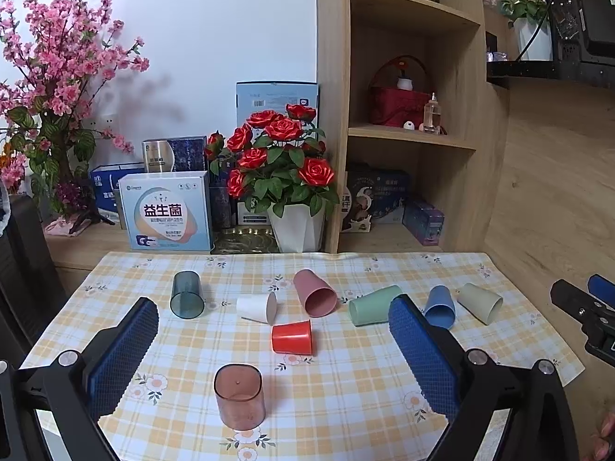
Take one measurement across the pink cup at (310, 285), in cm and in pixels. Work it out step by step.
Physical span ≈ 11.0 cm
Endpoints: (300, 270), (328, 313)
Span in the image = √((328 - 300)² + (313 - 270)²) = 51 px
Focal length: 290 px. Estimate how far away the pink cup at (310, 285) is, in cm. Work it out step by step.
Distance from the camera = focal length × physical span / span in the image = 290 × 11.0 / 51 = 62.5 cm
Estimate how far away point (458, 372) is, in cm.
6.2
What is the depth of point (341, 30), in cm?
54.9
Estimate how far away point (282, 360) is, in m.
0.449
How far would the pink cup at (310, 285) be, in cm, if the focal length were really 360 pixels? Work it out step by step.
Distance from the camera = focal length × physical span / span in the image = 360 × 11.0 / 51 = 77.6 cm
